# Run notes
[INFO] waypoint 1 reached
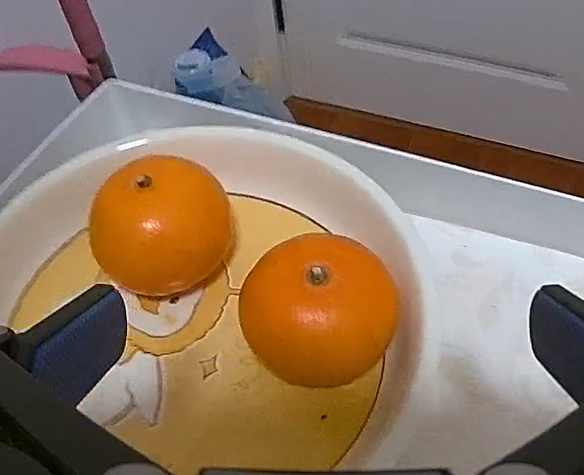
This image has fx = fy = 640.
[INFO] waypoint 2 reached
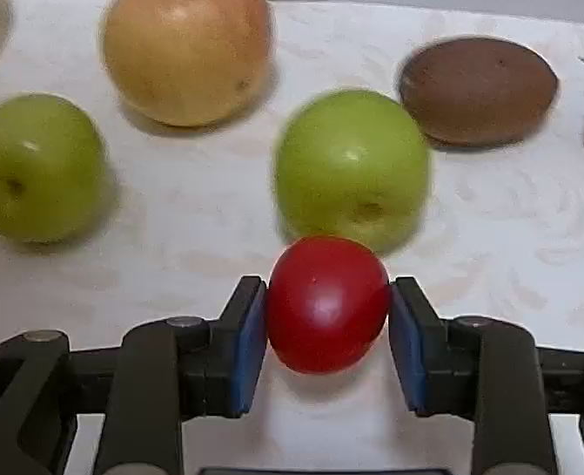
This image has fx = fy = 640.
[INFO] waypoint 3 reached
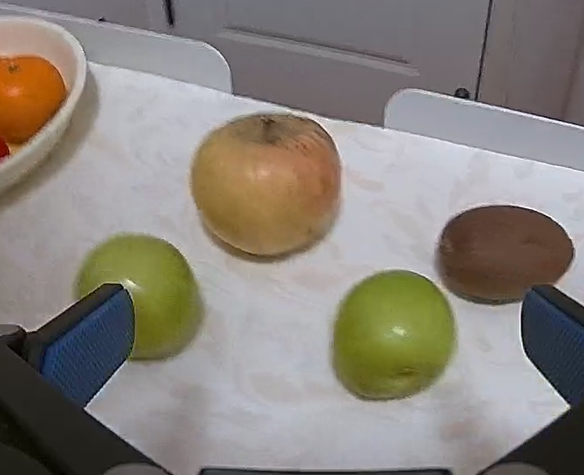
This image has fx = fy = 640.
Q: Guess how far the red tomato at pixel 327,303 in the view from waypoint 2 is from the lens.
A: I'd say 13.7 centimeters.
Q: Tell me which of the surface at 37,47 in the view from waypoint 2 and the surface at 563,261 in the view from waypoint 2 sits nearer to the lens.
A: Going with the surface at 563,261 in the view from waypoint 2.
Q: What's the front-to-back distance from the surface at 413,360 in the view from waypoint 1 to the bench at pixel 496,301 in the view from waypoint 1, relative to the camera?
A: Approximately 4.4 centimeters.
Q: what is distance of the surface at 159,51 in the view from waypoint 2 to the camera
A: The camera is 23.9 centimeters from the surface at 159,51 in the view from waypoint 2.
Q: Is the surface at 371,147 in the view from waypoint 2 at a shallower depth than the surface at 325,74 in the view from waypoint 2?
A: Yes
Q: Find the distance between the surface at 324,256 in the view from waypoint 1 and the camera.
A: I'd say 23.4 centimeters.
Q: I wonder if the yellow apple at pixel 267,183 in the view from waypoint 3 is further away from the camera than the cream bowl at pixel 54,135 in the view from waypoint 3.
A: No
